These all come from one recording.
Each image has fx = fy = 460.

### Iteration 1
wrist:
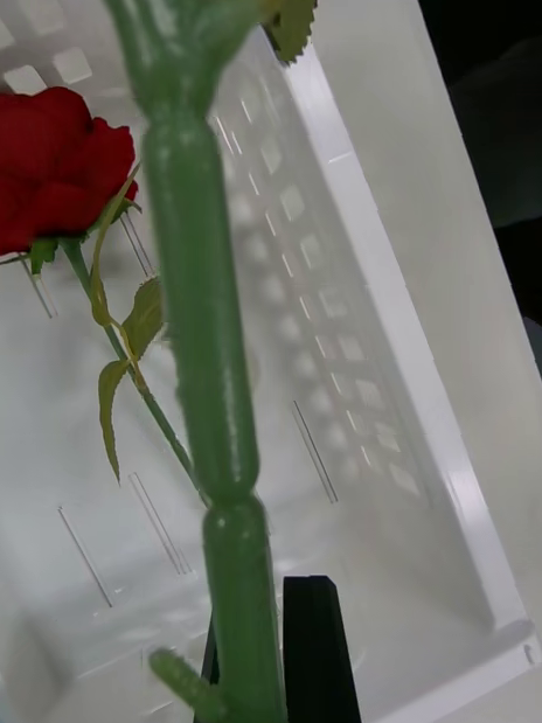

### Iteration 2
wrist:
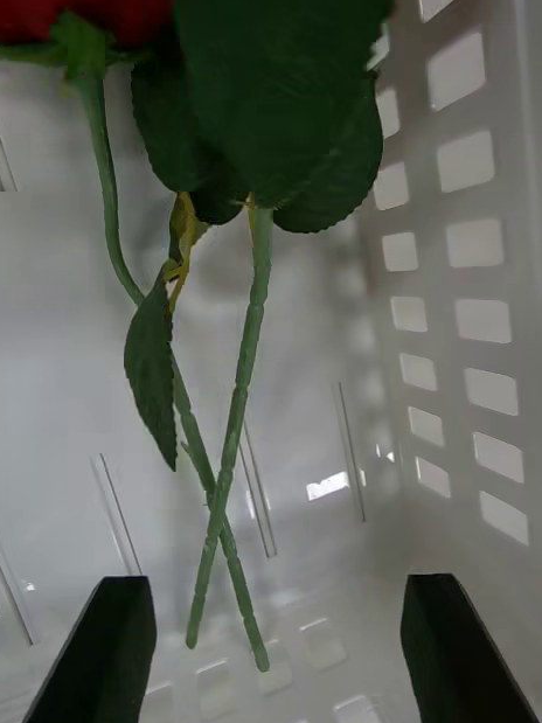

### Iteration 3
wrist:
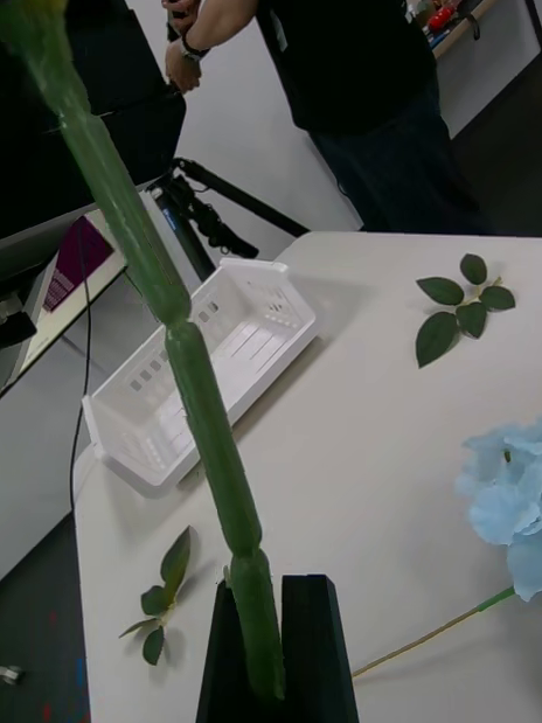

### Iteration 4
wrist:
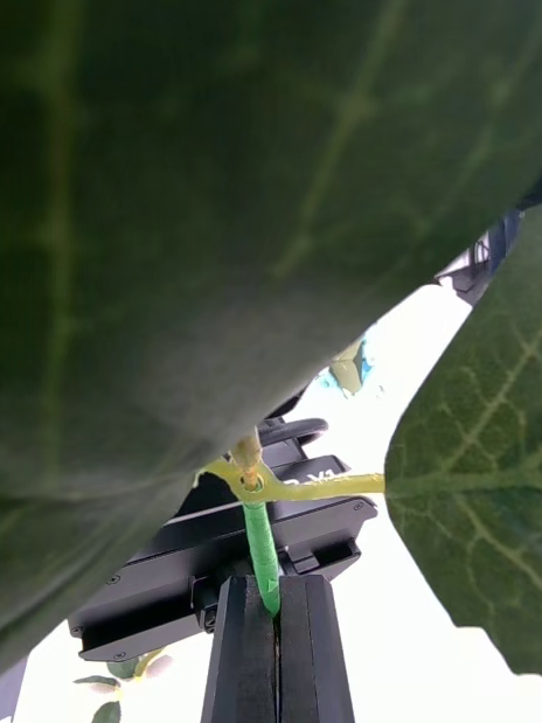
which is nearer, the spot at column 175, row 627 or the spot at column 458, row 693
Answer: spot at column 175, row 627
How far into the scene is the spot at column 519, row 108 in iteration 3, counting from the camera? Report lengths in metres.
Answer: 2.467
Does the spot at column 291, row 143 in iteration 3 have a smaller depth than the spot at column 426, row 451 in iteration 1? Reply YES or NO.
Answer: NO
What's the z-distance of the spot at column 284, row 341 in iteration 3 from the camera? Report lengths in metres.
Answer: 0.729
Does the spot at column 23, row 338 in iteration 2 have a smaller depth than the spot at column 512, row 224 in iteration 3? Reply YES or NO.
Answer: YES
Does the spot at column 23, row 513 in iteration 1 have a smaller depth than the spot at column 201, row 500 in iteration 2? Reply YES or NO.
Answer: NO
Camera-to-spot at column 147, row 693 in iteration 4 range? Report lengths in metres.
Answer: 0.422
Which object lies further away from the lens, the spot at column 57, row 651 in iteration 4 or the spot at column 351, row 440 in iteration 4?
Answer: spot at column 351, row 440 in iteration 4
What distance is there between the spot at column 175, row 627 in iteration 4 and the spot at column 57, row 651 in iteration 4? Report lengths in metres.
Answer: 0.424
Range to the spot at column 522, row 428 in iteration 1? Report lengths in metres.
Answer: 0.322
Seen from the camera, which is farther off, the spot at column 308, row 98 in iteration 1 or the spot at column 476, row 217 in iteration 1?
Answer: spot at column 476, row 217 in iteration 1
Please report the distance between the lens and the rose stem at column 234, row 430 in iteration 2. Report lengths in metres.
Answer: 0.194
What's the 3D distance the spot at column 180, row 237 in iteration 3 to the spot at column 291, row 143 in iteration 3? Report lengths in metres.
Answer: 1.417
